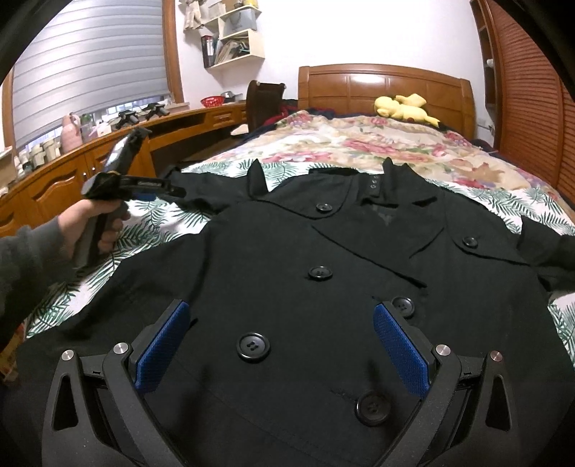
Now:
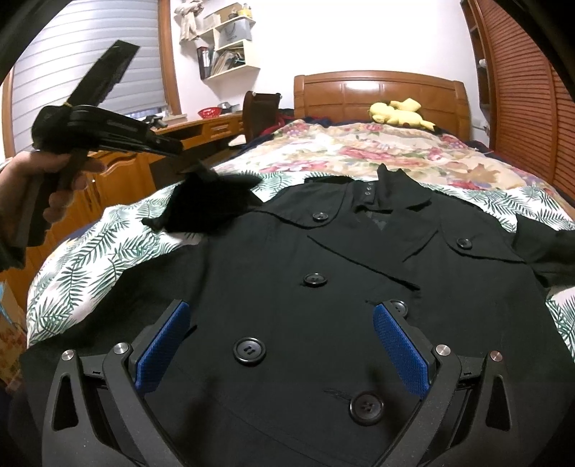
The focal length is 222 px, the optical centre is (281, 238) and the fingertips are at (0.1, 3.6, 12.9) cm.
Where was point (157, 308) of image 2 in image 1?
[157, 300]
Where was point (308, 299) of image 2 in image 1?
[312, 293]
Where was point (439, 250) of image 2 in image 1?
[445, 248]
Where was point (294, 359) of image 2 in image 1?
[299, 357]
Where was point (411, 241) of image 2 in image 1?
[417, 237]
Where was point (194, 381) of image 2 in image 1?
[194, 378]
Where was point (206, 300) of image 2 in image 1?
[207, 292]
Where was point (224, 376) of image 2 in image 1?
[226, 373]
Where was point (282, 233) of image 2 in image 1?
[286, 223]
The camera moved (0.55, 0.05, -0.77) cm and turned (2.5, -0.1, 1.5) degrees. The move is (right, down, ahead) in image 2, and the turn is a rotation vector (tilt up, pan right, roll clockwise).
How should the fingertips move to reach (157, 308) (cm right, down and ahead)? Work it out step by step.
Match in image 1: (157, 300)
Lens distortion: too large to triangulate
Depth ≈ 17.5 cm
Right of the camera ≈ -11.5 cm
Down from the camera ≈ 6.5 cm
Offset = (right, down, depth) - fingertips = (-11.5, 6.5, 17.5) - (0.1, 3.6, 12.9) = (-11.6, 2.9, 4.6) cm
Would closing now pinch that exact spot? no
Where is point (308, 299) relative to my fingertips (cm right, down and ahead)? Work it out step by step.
Match in image 1: (312, 293)
Lens distortion: small
Corrected for the turn = (312, 293) rotated by (-2.5, 0.1, -1.5) degrees = (314, 303)
Parallax in x = 314 - 308 = 6 px, too small to triangulate
Depth ≈ 19.8 cm
Right of the camera ≈ 2.5 cm
Down from the camera ≈ 5.6 cm
Offset = (right, down, depth) - fingertips = (2.5, 5.6, 19.8) - (0.1, 3.6, 12.9) = (2.4, 2.0, 6.9) cm
Would closing now pinch that exact spot? no
